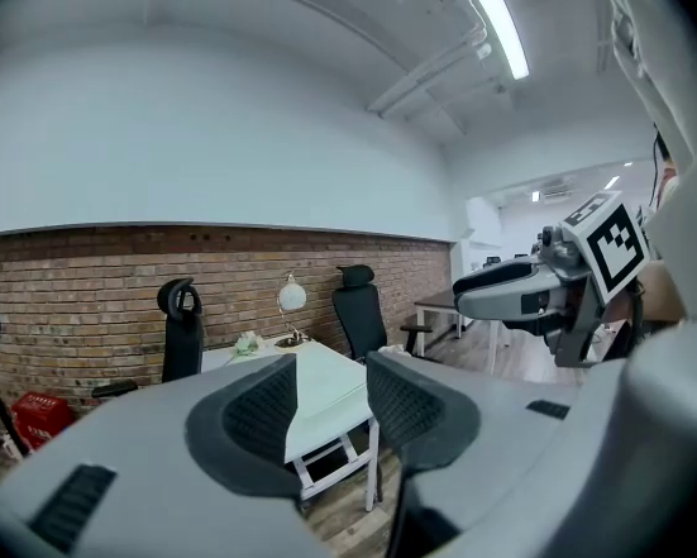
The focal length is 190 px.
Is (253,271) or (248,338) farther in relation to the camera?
(253,271)

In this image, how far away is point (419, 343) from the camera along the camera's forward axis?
189.0cm

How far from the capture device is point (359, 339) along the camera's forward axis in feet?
4.02

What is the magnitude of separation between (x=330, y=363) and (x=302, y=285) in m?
0.61

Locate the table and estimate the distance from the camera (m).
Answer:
[334, 386], 0.601 m

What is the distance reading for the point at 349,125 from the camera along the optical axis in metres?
1.30

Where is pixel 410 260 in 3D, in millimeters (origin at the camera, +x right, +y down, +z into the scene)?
(679, -201, 2040)

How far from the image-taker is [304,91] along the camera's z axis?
3.318ft

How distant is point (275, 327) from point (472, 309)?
1.13 m

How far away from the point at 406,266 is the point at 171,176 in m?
2.04

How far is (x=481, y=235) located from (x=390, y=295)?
3.23 metres

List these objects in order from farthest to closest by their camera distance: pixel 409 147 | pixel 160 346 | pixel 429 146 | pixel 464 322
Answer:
pixel 464 322, pixel 429 146, pixel 409 147, pixel 160 346

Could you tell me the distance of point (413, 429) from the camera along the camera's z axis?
78 millimetres

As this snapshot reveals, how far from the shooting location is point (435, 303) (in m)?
1.76

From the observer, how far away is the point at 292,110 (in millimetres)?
977

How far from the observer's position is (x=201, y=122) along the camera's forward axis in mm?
642

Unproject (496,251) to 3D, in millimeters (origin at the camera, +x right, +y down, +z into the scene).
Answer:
(4265, -718, 4767)

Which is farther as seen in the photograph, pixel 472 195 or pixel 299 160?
pixel 472 195
